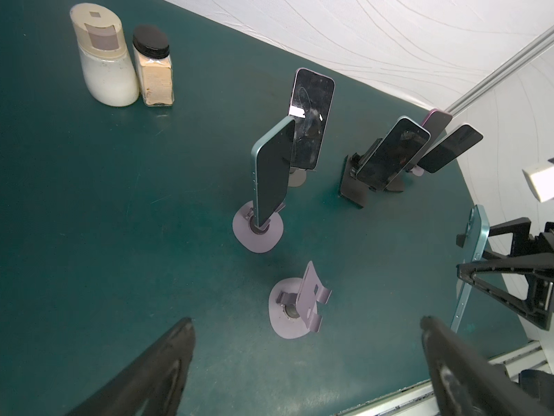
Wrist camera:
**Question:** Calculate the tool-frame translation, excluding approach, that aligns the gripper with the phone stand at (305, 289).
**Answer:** In the gripper's own frame, pointing the fingers straight at the phone stand at (305, 289) calls for a shift of 0.001 metres right and 0.135 metres down.

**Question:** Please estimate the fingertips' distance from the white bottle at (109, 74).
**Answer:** About 0.413 metres from the white bottle at (109, 74).

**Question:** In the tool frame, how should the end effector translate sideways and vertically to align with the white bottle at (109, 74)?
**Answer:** The gripper should go 0.269 metres left and 0.088 metres up.

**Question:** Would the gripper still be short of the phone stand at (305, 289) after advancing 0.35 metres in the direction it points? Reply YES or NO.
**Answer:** NO

